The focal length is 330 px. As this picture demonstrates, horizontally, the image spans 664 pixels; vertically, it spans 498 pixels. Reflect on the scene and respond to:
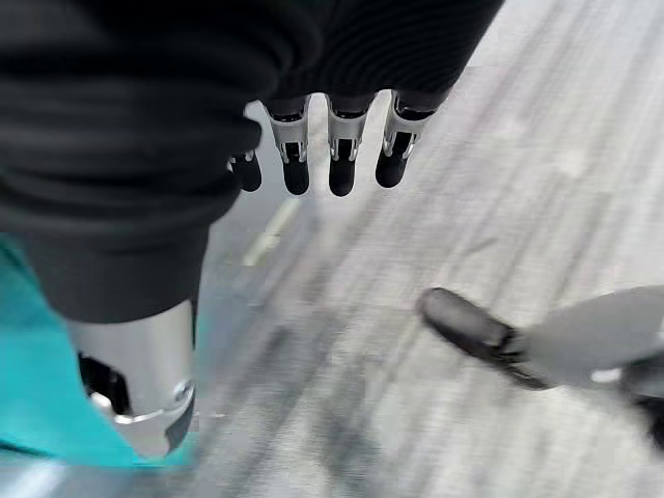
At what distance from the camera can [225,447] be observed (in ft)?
1.305

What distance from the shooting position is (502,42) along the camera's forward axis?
1.908 ft

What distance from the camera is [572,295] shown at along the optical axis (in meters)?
0.457

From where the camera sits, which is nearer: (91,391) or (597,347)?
(91,391)

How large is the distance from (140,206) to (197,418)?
421 millimetres

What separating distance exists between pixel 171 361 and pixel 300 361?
36.6cm

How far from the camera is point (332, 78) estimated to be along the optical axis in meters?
0.079

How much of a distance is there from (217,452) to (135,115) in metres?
0.439

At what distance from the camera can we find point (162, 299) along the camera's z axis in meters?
0.066

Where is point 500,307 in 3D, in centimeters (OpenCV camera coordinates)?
(25.5, 5.8, 45.5)

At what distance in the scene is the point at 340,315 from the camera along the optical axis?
0.445 m

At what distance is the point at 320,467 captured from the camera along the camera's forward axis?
1.299ft

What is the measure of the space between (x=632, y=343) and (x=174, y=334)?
0.828ft

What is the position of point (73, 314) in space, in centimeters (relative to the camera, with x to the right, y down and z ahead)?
(-4.6, 0.9, 6.2)

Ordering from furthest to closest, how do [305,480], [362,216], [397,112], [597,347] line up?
[362,216] > [305,480] > [597,347] > [397,112]

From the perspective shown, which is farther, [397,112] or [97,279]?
[397,112]

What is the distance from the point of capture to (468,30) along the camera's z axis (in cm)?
7.1
